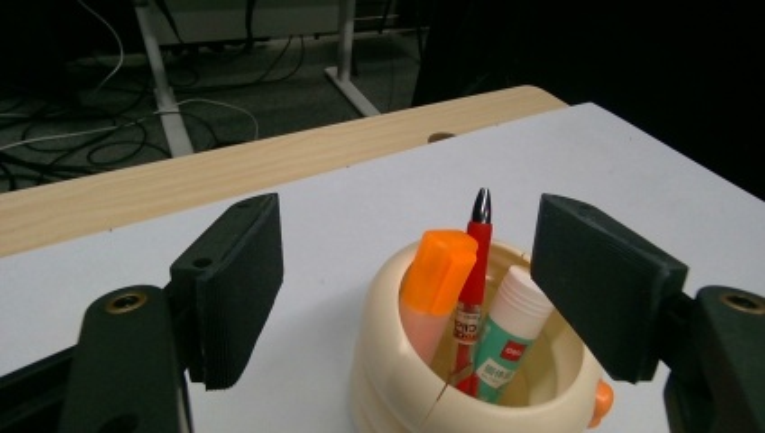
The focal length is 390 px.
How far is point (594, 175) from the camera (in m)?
0.42
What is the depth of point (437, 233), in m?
0.17
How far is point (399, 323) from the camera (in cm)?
15.2
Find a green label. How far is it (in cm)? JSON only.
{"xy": [511, 329], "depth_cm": 18.0}
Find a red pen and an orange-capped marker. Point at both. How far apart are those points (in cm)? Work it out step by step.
Red pen: at (477, 275), depth ≈ 17.7 cm
Orange-capped marker: at (439, 271), depth ≈ 16.6 cm
Offset in the image plane ≈ 1.9 cm
Depth offset = 17.7 - 16.6 = 1.1 cm
Total distance = √(offset in the image plane² + depth offset²) = √(1.9² + 1.1²) = 2.2 cm
